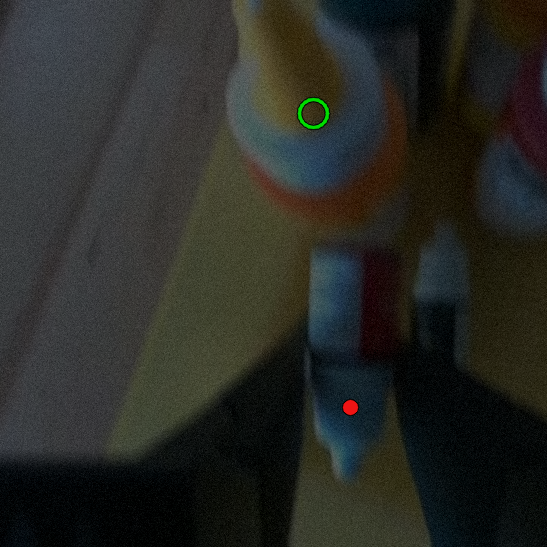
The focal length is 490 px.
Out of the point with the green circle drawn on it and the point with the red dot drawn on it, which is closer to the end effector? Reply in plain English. the point with the red dot drawn on it
